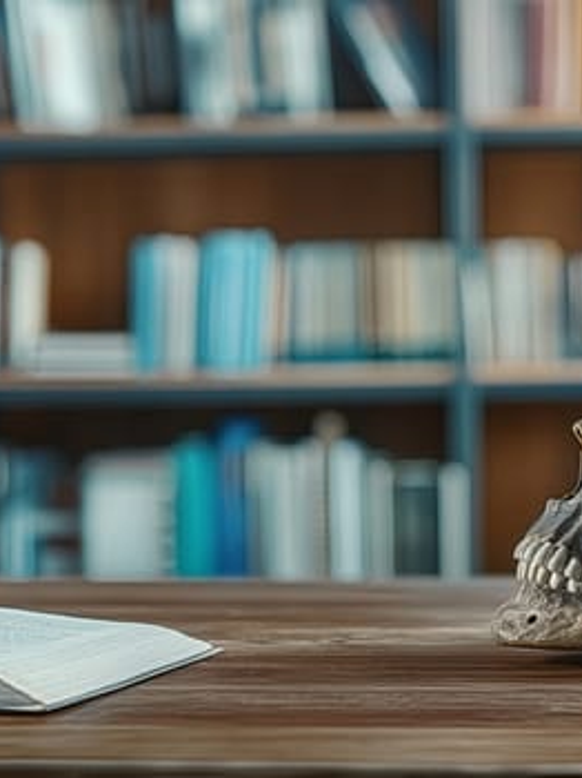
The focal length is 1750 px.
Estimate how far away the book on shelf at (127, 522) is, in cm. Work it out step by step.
Edge pixels: (126, 450), (126, 579)
Actual size ≈ 22.0 cm
Size in pixels = 579 - 450 = 129 px
Distance from the camera = focal length · actual size / size in pixels = 1750 · 22.0 / 129 = 298.4 cm
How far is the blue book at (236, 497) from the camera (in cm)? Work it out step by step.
Edge pixels: (239, 416), (228, 576)
Actual size ≈ 27.1 cm
Size in pixels = √((239 - 228)² + (576 - 416)²) = 160 px
Distance from the camera = focal length · actual size / size in pixels = 1750 · 27.1 / 160 = 296.4 cm
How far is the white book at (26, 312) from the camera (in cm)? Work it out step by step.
Edge pixels: (27, 239), (27, 366)
Actual size ≈ 21.9 cm
Size in pixels = 366 - 239 = 127 px
Distance from the camera = focal length · actual size / size in pixels = 1750 · 21.9 / 127 = 301.8 cm
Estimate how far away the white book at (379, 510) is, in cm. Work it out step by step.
Edge pixels: (379, 455), (379, 579)
Actual size ≈ 21.0 cm
Size in pixels = 579 - 455 = 124 px
Distance from the camera = focal length · actual size / size in pixels = 1750 · 21.0 / 124 = 296.4 cm
